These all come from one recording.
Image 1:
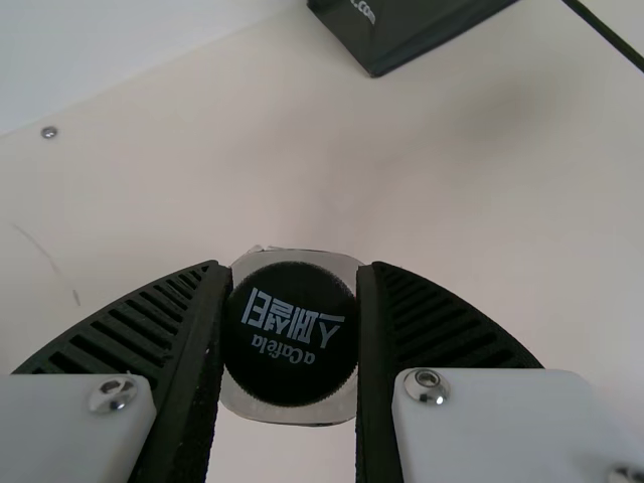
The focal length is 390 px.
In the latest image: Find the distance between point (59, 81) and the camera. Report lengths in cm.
36.5

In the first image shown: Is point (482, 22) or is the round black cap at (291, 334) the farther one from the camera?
point (482, 22)

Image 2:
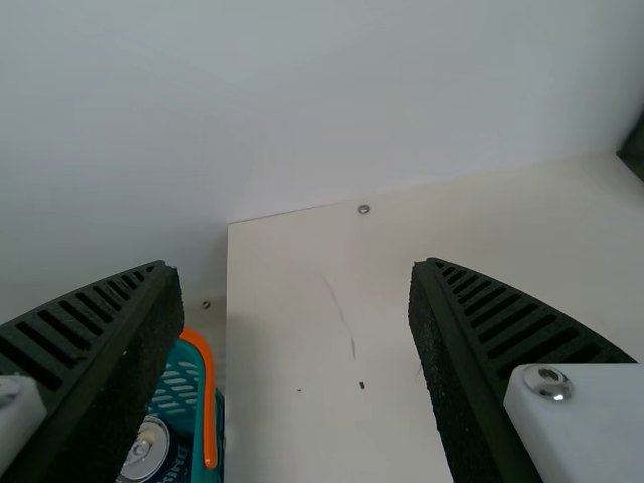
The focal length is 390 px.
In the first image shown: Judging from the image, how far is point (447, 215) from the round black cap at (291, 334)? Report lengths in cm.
30.7

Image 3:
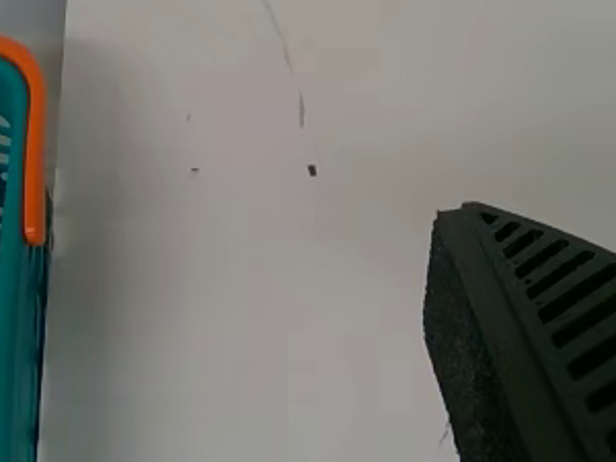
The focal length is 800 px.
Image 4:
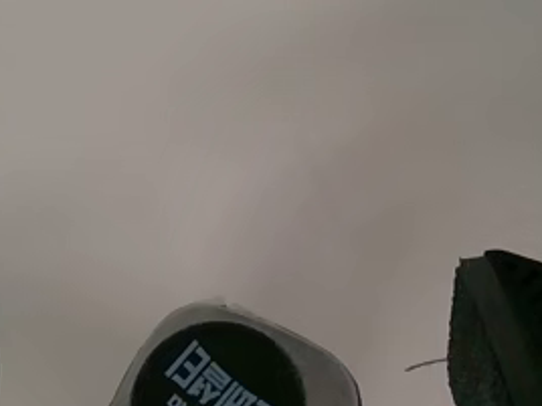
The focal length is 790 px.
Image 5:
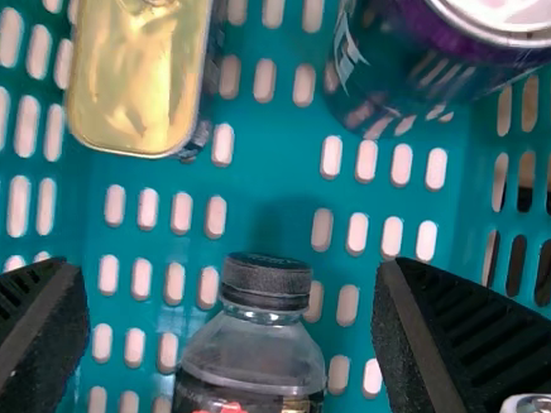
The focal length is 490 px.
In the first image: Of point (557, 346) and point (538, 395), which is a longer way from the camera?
point (557, 346)

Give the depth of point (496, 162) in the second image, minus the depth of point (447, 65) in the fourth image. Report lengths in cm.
7.3

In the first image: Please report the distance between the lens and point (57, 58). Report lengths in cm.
34.9

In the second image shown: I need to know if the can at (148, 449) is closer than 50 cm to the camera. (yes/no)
Yes.

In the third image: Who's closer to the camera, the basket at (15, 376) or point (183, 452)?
basket at (15, 376)

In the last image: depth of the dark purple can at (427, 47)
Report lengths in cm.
11.4

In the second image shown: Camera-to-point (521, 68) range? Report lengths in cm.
37.3

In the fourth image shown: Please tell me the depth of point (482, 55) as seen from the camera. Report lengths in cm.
39.6

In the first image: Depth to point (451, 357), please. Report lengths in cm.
8.3

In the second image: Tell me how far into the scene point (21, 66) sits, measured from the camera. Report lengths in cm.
31.4

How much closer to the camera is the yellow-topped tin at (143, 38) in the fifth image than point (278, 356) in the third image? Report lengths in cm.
15.0

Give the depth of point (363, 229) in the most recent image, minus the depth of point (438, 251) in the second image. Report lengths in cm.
-17.1

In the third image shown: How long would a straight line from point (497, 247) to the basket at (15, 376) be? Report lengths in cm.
22.4

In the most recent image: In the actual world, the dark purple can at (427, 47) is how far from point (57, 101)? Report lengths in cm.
17.4

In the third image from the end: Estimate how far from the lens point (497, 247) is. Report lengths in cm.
10.8

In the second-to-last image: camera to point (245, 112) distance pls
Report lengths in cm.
38.3

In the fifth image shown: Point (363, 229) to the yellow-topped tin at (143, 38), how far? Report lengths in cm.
13.8

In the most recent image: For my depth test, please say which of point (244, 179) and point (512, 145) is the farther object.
point (244, 179)

